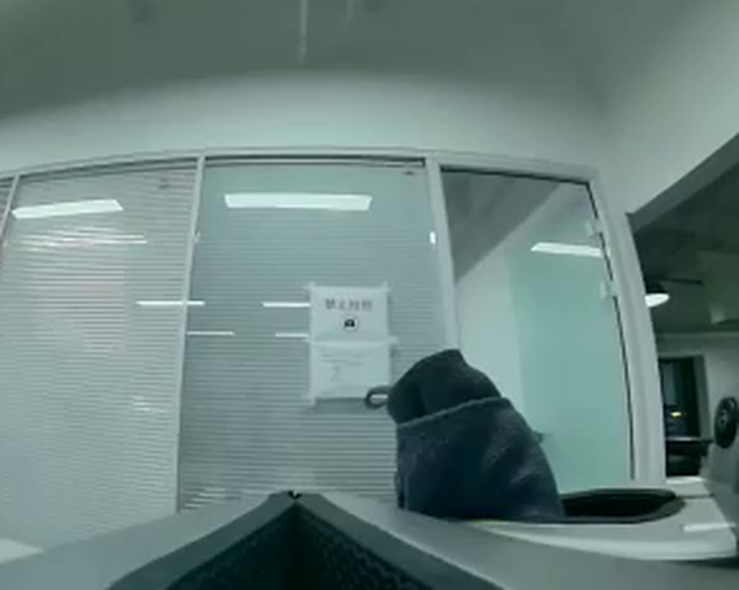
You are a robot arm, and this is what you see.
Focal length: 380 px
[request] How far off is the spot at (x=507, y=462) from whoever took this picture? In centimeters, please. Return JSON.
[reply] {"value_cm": 13.0}
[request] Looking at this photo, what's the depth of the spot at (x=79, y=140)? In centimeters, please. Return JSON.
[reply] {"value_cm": 176.4}
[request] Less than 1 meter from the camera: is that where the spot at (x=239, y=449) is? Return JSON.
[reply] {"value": false}
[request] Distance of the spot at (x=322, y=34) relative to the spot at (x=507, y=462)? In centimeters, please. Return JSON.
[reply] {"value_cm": 274.7}
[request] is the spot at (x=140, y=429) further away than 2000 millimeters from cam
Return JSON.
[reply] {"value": false}
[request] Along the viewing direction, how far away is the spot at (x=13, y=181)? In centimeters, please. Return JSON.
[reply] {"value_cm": 161.3}
